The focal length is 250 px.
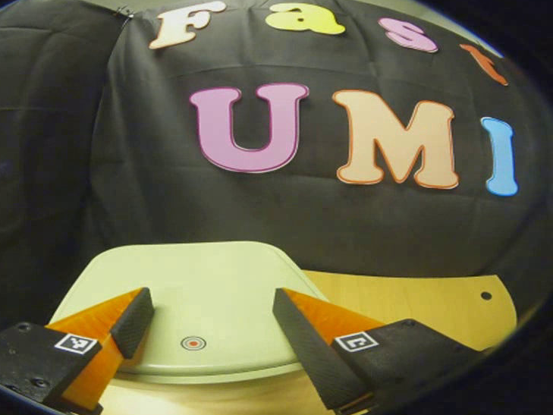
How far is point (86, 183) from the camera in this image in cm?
55.9

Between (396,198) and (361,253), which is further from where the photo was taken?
(361,253)

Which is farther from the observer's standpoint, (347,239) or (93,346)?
(347,239)

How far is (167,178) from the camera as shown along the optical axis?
0.679m

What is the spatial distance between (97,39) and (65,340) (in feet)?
3.048

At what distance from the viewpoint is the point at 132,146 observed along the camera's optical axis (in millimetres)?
631

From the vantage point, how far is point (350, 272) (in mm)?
714

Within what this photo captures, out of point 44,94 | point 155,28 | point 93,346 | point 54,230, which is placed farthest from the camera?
point 155,28

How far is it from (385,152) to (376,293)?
44.8cm

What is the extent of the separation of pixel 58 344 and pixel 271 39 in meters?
0.739

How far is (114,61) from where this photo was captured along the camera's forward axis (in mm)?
522

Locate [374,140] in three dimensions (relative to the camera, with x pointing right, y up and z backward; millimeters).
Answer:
(244, 174, -523)

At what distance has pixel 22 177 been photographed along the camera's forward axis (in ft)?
1.046

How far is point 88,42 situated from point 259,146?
696 millimetres

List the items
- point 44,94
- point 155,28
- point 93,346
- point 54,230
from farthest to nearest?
1. point 155,28
2. point 54,230
3. point 44,94
4. point 93,346

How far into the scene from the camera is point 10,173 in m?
0.280

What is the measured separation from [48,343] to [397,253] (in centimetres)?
75.0

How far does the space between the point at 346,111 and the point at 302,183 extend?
234 mm

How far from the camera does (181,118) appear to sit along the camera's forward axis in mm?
597

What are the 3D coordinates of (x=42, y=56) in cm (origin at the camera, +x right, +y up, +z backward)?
(-56.4, 47.4, -26.2)

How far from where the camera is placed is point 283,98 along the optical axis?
523 mm

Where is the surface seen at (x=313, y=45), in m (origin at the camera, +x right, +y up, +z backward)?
(0.136, 0.475, -0.495)
